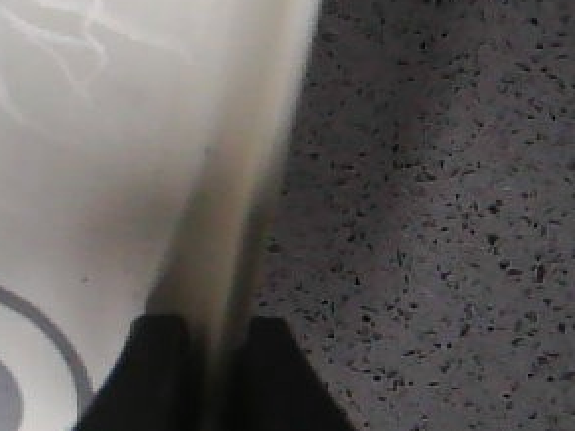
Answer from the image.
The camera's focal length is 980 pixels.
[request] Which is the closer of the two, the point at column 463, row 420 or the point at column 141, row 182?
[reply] The point at column 141, row 182.
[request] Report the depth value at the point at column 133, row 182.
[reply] About 5.1 inches.
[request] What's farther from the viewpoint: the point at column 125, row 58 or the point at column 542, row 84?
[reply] The point at column 542, row 84.
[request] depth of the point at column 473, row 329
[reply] About 10.9 inches.
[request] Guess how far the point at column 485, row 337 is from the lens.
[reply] About 10.9 inches.
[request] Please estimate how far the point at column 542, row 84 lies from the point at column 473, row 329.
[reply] About 2.8 inches.
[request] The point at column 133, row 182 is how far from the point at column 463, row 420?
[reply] About 6.8 inches.
